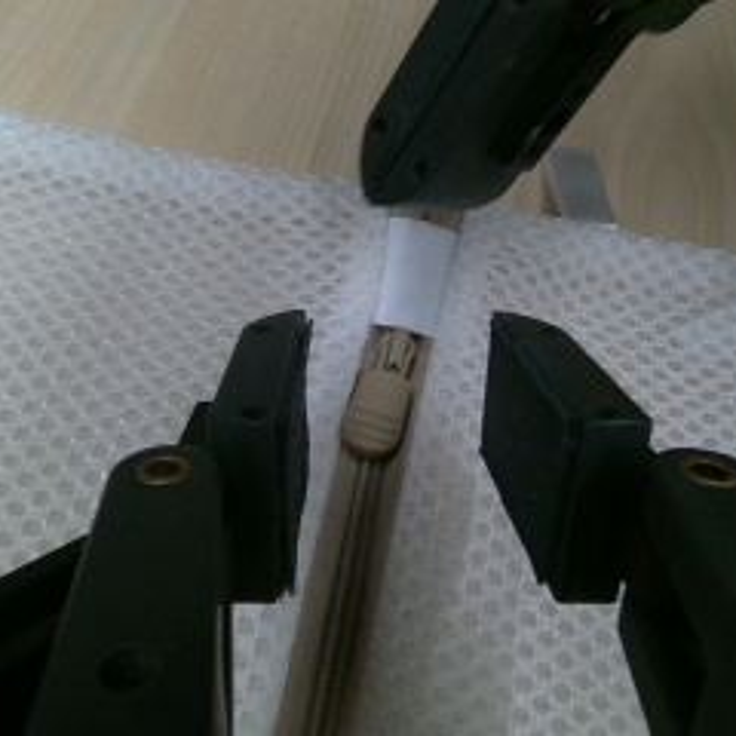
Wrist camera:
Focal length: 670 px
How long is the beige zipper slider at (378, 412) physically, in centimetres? 2.8 centimetres
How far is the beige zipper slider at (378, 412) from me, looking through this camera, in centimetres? 13.1 centimetres
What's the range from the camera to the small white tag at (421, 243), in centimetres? 14.6 centimetres
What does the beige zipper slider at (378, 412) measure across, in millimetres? 10 millimetres
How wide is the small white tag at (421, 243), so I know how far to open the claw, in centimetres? 1.3 centimetres
